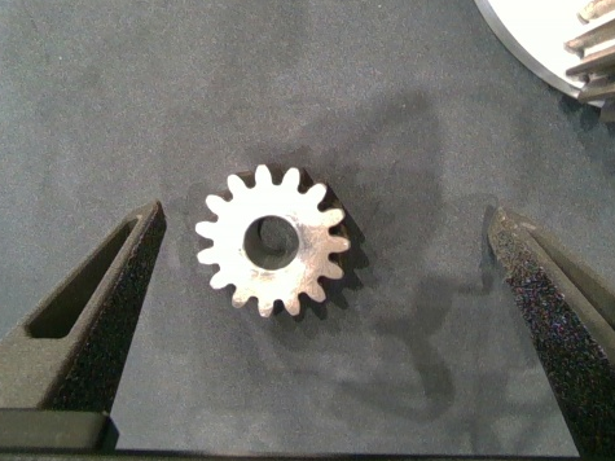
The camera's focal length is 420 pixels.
Operator: Which object has the greater depth, point (610,39) or point (225,343)?
Robot: point (225,343)
Operator: How far into the scene is the smaller gear at (271,244), counting from the camera? Answer in cm. Just the number.
Robot: 13
Operator: Distance from the smaller gear at (271,244) to point (339,339)? Answer in cm. Just the number.
Robot: 4
Operator: What distance separates point (267,99) from point (610,39)? Answer in cm. Just the number.
Robot: 9
Operator: I want to know how far point (225,343) is from point (152,52). Answer in cm. Just the number.
Robot: 10
Operator: depth of point (115,126)
Answer in cm. Just the number.
Robot: 13
